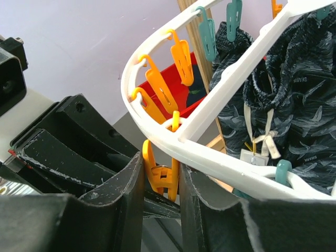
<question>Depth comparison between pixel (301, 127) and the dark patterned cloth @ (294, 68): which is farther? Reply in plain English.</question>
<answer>Out of pixel (301, 127) and the dark patterned cloth @ (294, 68), the one further from the camera is pixel (301, 127).</answer>
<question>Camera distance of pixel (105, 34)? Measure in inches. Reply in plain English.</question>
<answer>Relative to the camera, pixel (105, 34) sits at a depth of 31.3 in.</answer>
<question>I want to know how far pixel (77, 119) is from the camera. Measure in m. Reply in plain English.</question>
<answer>Measured from the camera, pixel (77, 119) is 0.150 m away.</answer>
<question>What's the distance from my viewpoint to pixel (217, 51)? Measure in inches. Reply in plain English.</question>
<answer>Pixel (217, 51) sits 13.0 in from the camera.</answer>
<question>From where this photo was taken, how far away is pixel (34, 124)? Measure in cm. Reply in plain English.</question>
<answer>The depth of pixel (34, 124) is 14.9 cm.</answer>
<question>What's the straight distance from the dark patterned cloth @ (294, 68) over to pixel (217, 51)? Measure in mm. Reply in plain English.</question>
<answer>Taking depth into account, the dark patterned cloth @ (294, 68) and pixel (217, 51) are 121 mm apart.</answer>
